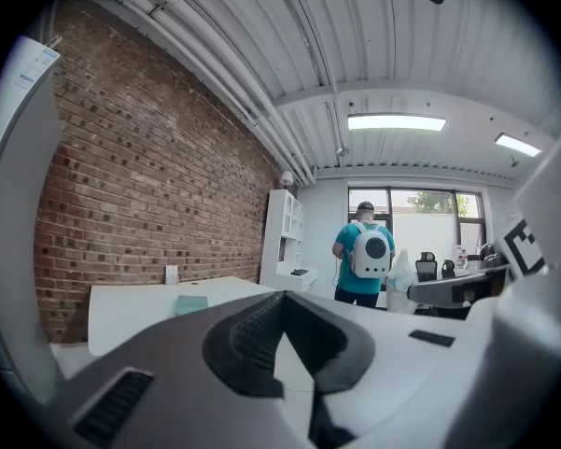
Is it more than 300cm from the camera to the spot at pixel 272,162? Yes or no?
no

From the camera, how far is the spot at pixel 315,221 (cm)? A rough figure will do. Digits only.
293

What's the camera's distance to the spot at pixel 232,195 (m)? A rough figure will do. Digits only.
1.45

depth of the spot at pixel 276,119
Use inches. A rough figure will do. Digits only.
55

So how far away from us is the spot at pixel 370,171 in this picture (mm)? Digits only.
2579

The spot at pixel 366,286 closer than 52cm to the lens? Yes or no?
no

